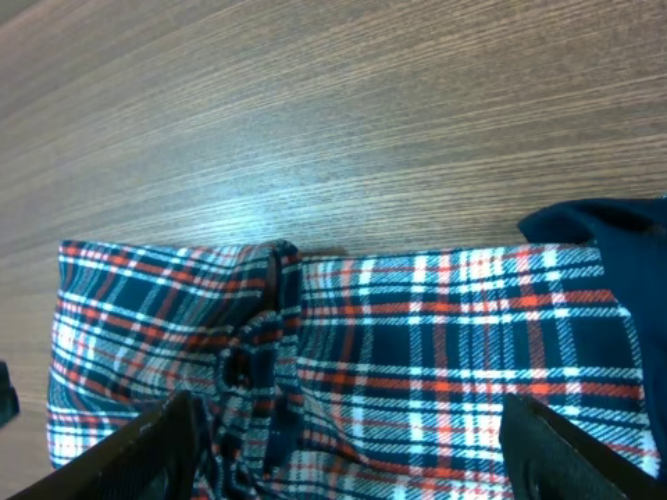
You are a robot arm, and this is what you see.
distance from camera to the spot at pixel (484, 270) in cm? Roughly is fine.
About 20 centimeters.
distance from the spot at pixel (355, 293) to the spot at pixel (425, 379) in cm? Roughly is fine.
Best guess: 5 centimeters.
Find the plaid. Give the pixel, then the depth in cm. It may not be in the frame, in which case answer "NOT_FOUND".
(448, 334), 20 centimeters
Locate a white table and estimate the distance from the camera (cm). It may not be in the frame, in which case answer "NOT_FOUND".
NOT_FOUND
